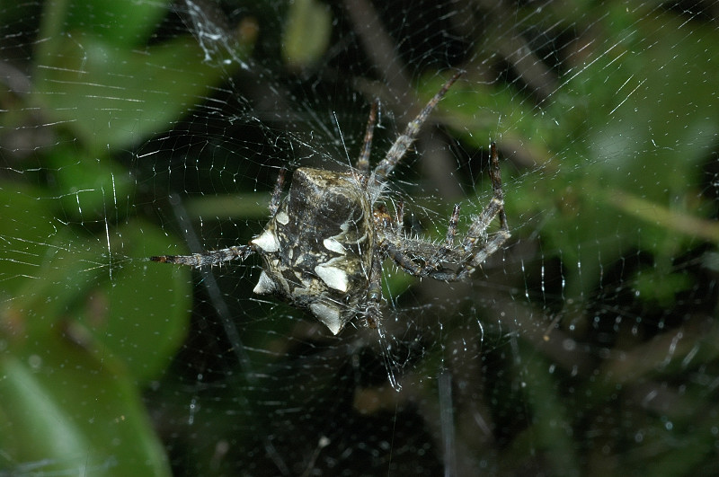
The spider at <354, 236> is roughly 0.019m across.
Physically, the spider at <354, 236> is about 0.030m in length.
